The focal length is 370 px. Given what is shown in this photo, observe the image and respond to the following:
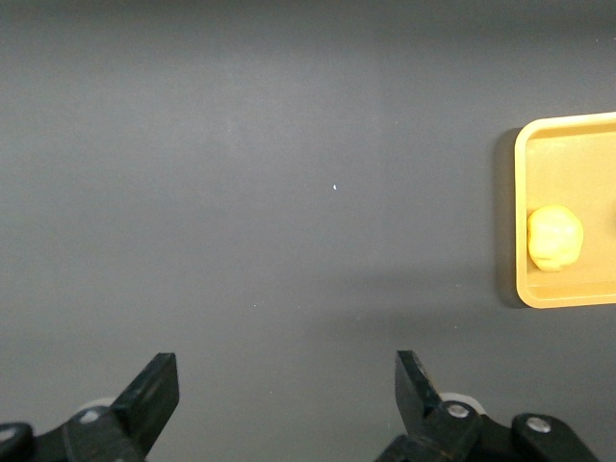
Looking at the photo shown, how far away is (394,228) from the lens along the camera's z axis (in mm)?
550

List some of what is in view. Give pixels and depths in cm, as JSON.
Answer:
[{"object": "potato", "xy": [553, 238], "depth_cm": 49.2}, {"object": "tray", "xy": [567, 290], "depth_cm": 54.3}]

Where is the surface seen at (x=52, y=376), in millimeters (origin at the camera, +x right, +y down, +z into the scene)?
(-420, 230, 600)

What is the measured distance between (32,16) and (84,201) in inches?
10.45

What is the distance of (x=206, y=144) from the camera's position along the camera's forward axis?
54.2 cm

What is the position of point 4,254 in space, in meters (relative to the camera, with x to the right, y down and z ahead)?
(-0.476, 0.030, 0.574)

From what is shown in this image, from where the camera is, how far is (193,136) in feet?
1.77

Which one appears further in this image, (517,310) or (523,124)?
(517,310)

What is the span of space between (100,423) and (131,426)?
15 millimetres

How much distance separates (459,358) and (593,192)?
31.0 centimetres

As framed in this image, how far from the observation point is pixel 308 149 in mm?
538

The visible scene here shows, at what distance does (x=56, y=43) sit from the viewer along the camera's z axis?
0.53 m

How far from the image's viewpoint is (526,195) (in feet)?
1.66

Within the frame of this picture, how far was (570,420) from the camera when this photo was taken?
582 mm

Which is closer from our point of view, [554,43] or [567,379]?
[554,43]

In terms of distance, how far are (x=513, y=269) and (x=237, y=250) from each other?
0.41m

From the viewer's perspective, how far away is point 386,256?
0.56 meters
